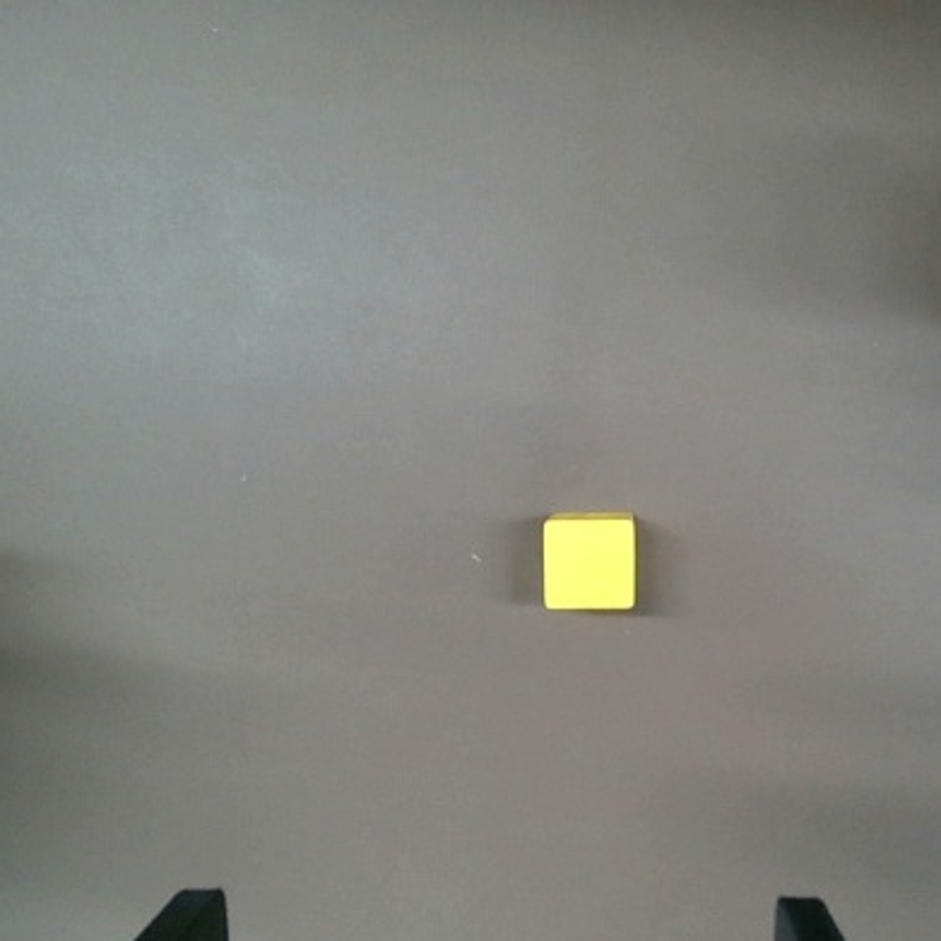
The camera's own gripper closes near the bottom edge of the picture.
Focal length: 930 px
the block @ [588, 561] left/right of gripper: right
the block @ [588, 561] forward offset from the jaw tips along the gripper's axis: 35.5 cm
